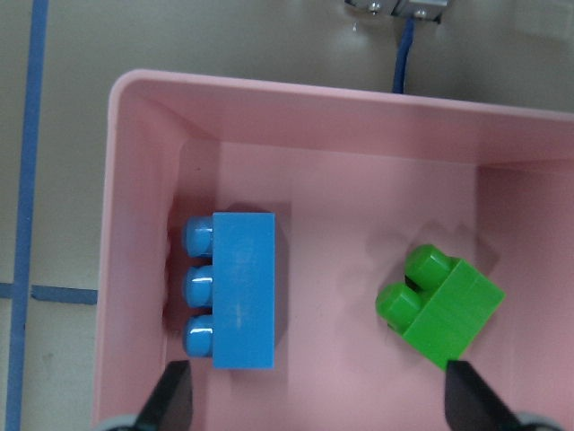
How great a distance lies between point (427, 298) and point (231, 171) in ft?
0.51

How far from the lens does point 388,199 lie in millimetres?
297

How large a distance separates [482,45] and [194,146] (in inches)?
8.64

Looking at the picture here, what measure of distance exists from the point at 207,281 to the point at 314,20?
0.638 feet

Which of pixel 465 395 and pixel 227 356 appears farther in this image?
pixel 227 356

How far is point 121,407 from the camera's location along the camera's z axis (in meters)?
0.21

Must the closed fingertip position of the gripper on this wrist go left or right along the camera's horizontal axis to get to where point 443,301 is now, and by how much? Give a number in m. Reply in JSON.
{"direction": "right", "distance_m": 0.086}

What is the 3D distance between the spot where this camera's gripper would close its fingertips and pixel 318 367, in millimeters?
144

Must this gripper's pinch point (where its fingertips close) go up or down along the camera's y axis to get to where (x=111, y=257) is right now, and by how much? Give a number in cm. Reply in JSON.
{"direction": "up", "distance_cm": 3.9}

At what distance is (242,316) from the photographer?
25.8cm

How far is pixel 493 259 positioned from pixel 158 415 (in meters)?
0.27

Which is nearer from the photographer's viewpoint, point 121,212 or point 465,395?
point 465,395

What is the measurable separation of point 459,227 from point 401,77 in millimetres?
115

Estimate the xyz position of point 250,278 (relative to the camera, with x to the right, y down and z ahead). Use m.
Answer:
(-0.024, 0.038, 0.259)

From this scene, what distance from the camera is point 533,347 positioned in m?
0.30

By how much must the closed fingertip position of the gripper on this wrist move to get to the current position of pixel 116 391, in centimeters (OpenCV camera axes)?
(-9.8, 2.9, 4.5)

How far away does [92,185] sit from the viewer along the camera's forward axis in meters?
0.29

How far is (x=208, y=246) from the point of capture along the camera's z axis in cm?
26.4

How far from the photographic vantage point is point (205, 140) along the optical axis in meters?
0.29

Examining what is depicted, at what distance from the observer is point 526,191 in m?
0.30

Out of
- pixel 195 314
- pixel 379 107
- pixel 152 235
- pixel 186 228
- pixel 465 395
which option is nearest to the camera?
pixel 465 395

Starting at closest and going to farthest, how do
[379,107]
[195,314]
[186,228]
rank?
[379,107] → [186,228] → [195,314]

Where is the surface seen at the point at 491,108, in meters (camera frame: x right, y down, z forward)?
(0.093, -0.050, 0.190)

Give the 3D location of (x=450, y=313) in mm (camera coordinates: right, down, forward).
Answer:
(103, 62, 266)

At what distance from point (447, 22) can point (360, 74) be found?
0.243 ft

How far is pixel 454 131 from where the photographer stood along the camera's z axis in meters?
0.23

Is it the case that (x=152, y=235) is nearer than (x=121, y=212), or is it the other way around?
(x=121, y=212)
